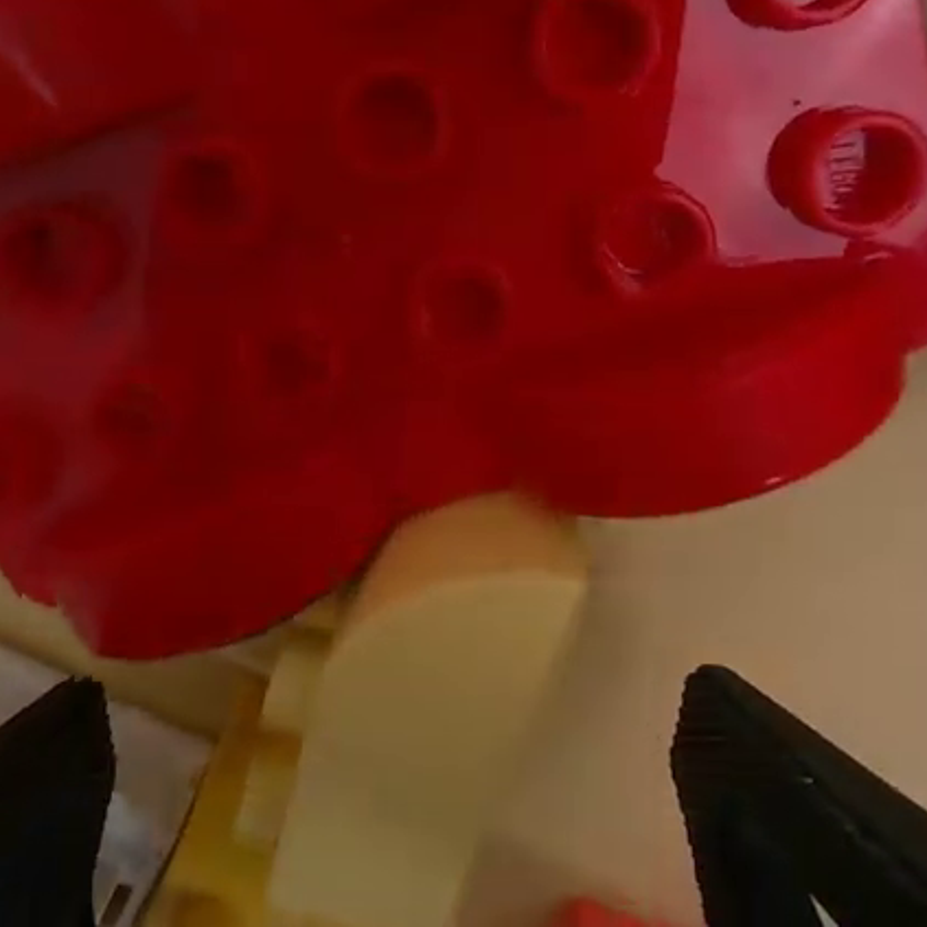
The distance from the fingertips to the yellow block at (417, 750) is 13 mm.
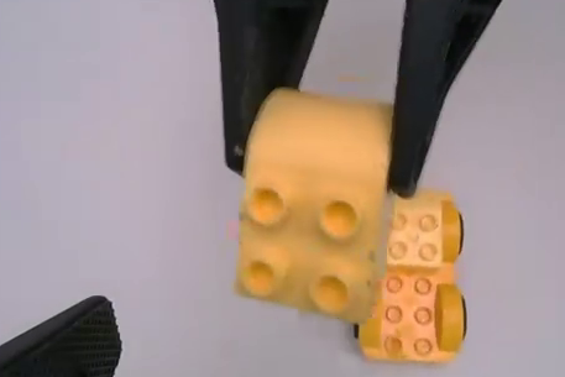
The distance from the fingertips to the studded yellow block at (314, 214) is 23 mm.
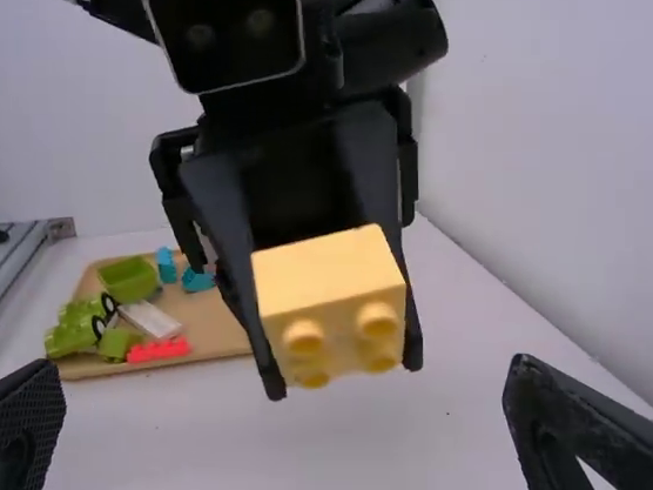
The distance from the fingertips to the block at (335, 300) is 21 mm.
